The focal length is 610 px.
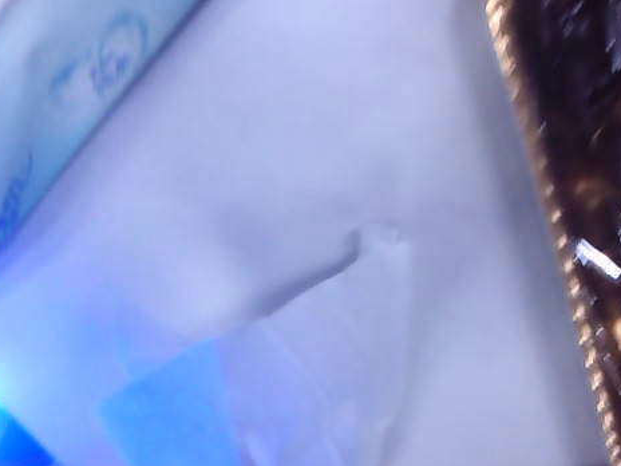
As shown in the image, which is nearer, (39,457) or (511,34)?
(511,34)

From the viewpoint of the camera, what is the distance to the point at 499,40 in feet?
0.643

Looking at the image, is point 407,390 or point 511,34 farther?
point 407,390

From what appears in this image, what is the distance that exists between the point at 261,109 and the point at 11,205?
0.281 ft

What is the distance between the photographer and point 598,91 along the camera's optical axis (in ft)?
0.664

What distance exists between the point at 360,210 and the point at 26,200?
11.2cm

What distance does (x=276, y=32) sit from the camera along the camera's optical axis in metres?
0.207

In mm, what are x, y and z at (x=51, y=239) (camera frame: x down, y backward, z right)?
(2, -214, -91)

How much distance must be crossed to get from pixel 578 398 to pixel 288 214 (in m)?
0.141

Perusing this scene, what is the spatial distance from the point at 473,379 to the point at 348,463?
0.059 metres

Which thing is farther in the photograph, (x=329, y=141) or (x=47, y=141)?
(x=329, y=141)

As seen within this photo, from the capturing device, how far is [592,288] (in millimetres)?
218

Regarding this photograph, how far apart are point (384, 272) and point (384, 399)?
0.052 metres

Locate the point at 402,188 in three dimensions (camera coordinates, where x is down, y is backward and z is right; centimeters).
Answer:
(-1.6, -22.2, 3.3)

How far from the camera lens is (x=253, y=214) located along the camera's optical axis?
21.9 centimetres

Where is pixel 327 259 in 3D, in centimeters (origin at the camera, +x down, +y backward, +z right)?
(1.0, -22.5, 0.6)

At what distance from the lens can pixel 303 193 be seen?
21.9 cm

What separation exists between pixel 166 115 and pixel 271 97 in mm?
36

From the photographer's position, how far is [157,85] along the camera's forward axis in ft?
0.678

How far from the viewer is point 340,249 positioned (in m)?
0.224

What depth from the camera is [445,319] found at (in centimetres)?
23.4
